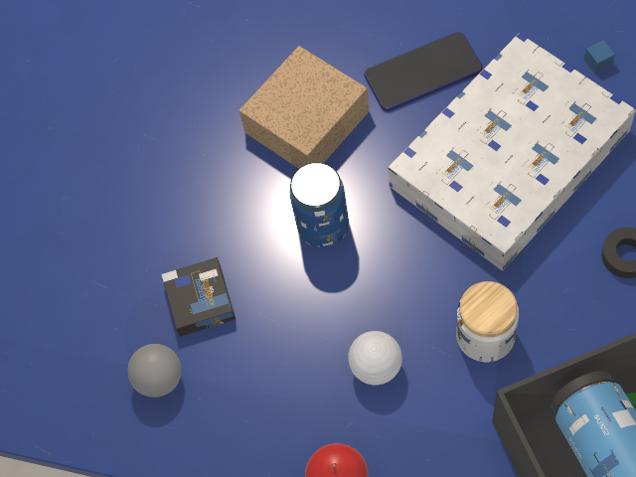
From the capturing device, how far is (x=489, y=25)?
1.720 metres

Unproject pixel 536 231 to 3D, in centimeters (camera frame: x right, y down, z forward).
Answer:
(28.4, -1.0, 155.9)

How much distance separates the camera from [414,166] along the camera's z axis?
5.141ft

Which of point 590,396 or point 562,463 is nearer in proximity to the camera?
point 590,396

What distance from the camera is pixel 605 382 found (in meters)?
1.362

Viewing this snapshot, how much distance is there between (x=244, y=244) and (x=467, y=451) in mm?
403

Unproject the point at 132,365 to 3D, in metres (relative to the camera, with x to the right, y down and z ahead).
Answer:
(-0.229, 0.156, 1.478)

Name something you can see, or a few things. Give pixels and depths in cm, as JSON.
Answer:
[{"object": "ball", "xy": [375, 358], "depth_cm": 144.8}]

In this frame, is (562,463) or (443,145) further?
(443,145)

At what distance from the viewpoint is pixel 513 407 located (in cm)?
142.7

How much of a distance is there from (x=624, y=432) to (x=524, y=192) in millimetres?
359

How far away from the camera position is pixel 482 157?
5.131 feet

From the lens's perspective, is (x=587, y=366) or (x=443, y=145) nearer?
(x=587, y=366)

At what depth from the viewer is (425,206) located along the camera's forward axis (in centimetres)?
157.6

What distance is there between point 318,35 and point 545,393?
24.91 inches

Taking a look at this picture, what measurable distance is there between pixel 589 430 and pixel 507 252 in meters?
0.274

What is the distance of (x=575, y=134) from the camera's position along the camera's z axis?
5.140 ft

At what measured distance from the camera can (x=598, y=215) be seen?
5.167 ft
